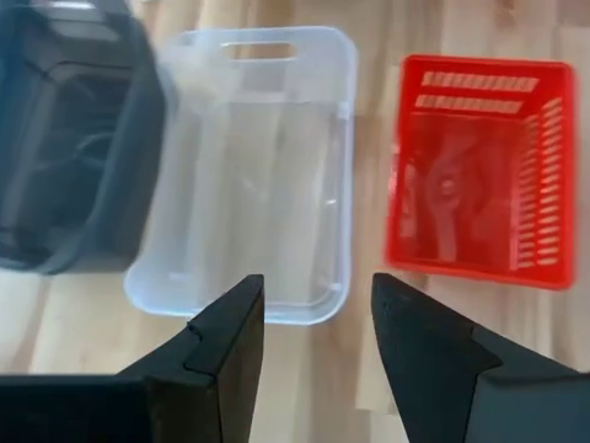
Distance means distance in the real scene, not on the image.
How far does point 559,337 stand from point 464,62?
209 mm

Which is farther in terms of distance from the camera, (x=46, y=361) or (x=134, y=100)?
(x=46, y=361)

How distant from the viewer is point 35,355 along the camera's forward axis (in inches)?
12.90

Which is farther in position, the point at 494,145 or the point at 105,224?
the point at 494,145

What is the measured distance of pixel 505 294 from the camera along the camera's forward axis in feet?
0.979

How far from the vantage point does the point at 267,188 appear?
1.105ft

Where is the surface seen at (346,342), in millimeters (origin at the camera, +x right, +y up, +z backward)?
(39, -92, -304)

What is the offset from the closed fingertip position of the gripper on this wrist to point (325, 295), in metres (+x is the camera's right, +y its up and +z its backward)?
(0.016, -0.038, -0.203)

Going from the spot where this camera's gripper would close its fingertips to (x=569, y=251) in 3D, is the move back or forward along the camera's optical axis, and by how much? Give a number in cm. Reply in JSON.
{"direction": "forward", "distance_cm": 13.7}

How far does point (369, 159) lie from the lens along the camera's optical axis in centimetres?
33.3

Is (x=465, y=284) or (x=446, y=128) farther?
(x=446, y=128)

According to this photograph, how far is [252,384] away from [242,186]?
265mm

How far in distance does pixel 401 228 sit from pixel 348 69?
0.148 m

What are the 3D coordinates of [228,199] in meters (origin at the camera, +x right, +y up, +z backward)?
(-0.057, 0.018, -0.338)

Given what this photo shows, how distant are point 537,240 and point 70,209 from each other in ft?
1.227

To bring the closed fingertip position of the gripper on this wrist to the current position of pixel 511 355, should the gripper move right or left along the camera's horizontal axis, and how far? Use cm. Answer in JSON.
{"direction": "right", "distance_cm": 2.7}

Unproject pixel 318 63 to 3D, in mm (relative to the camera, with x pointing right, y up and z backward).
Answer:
(21, 141, -357)

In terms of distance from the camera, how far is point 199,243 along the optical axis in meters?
0.333

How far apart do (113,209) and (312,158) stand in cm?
16.3

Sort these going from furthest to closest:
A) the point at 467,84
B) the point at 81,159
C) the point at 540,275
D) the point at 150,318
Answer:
1. the point at 81,159
2. the point at 150,318
3. the point at 467,84
4. the point at 540,275

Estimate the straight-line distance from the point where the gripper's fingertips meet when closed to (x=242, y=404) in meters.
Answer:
0.042

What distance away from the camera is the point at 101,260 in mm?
295

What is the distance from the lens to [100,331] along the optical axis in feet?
1.069

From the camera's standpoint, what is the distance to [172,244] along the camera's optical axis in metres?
0.335

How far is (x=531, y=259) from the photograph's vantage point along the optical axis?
281 mm

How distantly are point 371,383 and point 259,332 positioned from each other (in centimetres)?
23.4

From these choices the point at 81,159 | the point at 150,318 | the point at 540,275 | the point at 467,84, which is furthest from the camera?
the point at 81,159
